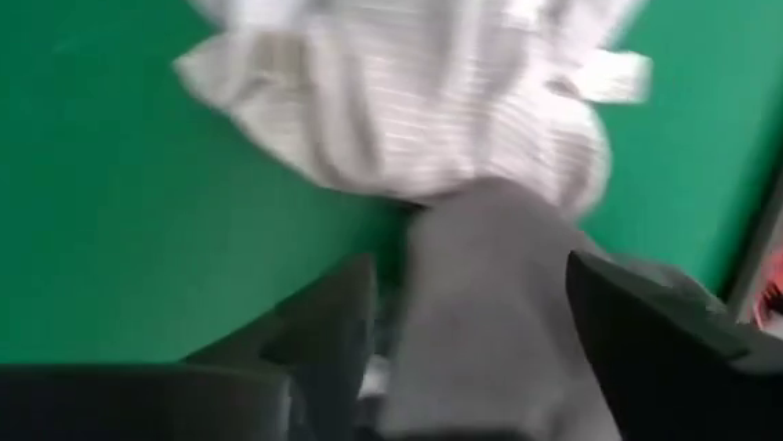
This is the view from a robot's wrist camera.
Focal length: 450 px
(1) Forward gap along the approach axis between gripper tips and the pale grey waffle-weave towel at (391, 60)?
Solution: Roughly 16.3 cm.
(2) Side of the pale grey waffle-weave towel with respect to the end effector: left or right?
Solution: Left.
